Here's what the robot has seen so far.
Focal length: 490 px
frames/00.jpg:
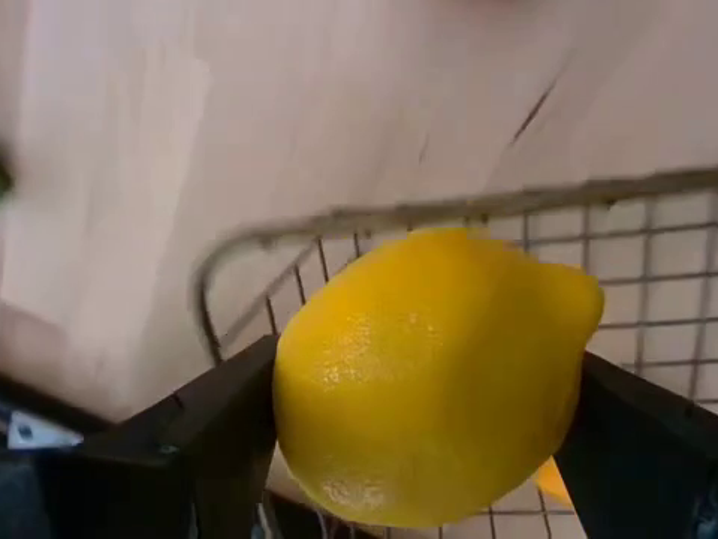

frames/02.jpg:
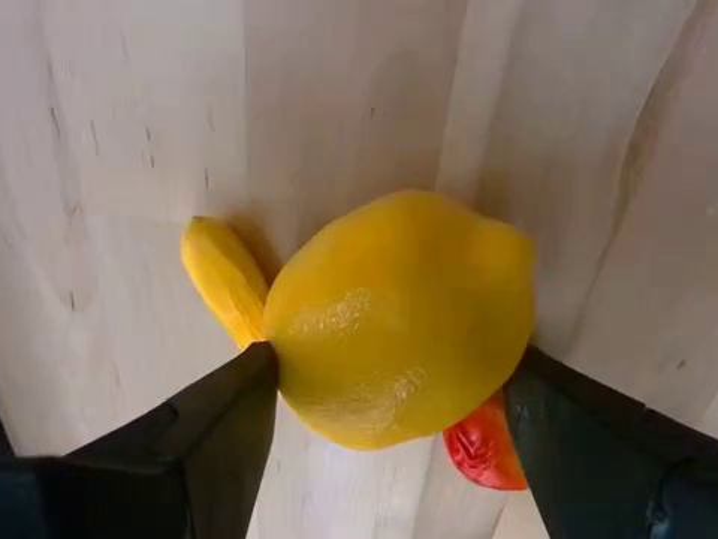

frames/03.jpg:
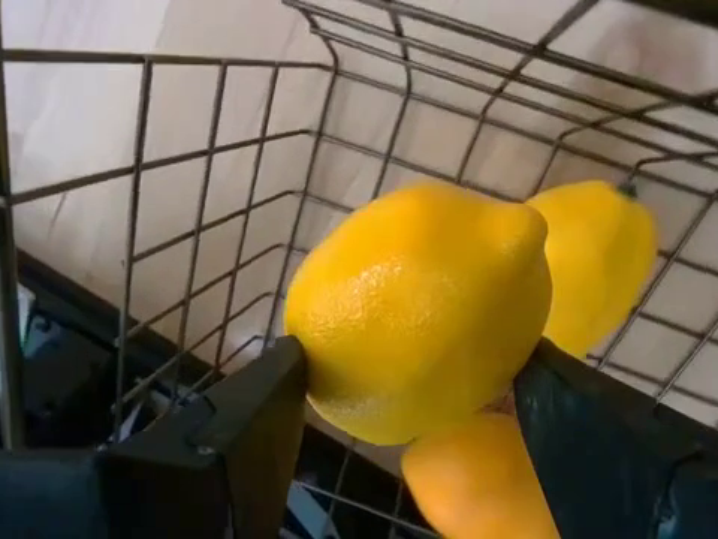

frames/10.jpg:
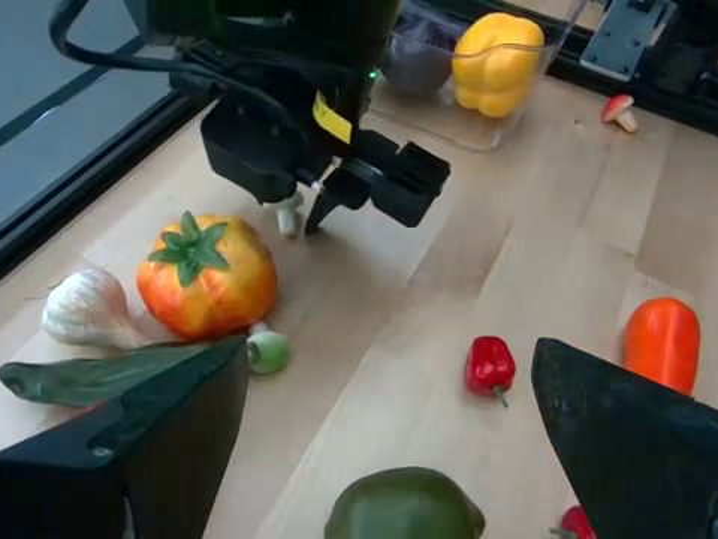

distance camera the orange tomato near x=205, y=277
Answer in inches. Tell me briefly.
Roughly 10.6 inches from the viewpoint.

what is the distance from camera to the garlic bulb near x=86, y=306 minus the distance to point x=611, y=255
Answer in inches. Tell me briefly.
-3.8 inches, approximately.

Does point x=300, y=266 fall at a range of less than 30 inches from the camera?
Yes.

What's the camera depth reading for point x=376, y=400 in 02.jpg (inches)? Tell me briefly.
It's 3.4 inches away.

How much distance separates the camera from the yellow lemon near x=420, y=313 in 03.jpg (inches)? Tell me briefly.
It's roughly 3.3 inches from the lens.

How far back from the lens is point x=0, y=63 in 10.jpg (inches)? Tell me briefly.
The camera is 70.3 inches from point x=0, y=63 in 10.jpg.

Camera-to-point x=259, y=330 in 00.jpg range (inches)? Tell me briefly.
About 11.2 inches from the camera.

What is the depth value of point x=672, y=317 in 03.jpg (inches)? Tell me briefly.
Approximately 7.7 inches.

